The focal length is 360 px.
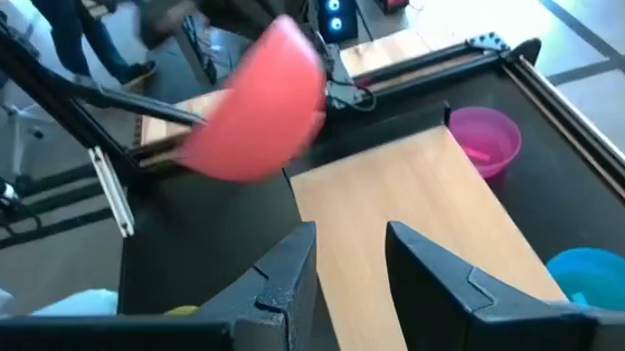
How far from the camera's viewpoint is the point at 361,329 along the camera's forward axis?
324 millimetres

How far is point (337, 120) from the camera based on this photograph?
0.69 metres

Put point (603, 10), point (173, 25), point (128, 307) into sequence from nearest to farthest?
1. point (173, 25)
2. point (128, 307)
3. point (603, 10)

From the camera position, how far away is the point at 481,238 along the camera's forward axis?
344 mm

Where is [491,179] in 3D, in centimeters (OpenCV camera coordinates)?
(27.4, 0.6, 54.6)

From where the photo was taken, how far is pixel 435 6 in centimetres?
244.9

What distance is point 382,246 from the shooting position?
0.36 m

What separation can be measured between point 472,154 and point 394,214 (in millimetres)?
272

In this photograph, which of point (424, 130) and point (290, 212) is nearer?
point (424, 130)

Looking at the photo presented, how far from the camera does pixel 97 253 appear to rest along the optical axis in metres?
1.72

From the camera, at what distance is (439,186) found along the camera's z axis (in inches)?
15.11

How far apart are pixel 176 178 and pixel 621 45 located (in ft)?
7.67

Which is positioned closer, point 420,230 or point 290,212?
point 420,230

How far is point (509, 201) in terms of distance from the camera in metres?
0.52

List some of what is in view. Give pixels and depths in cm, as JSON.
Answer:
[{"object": "red bowl", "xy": [262, 103], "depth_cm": 24.9}]

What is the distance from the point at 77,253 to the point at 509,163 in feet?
6.21

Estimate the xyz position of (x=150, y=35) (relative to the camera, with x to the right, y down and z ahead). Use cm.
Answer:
(-11.8, -10.2, 27.1)

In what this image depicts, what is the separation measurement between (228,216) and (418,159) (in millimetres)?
343
